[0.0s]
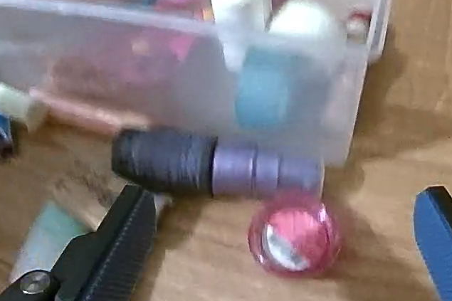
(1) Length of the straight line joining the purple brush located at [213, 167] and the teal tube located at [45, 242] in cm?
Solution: It comes to 8 cm.
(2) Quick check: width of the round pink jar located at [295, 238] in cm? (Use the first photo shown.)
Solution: 4 cm
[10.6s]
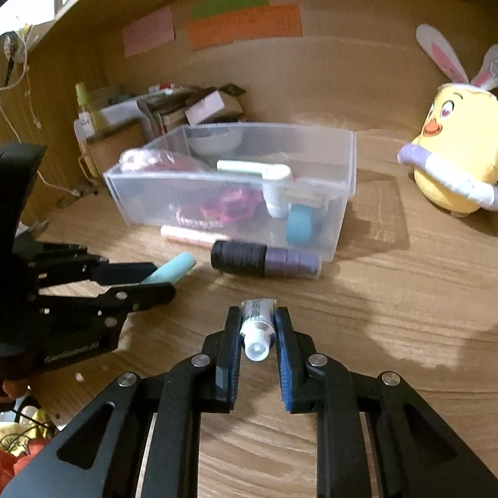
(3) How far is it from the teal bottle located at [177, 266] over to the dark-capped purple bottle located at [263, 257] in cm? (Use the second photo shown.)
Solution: approx 7 cm
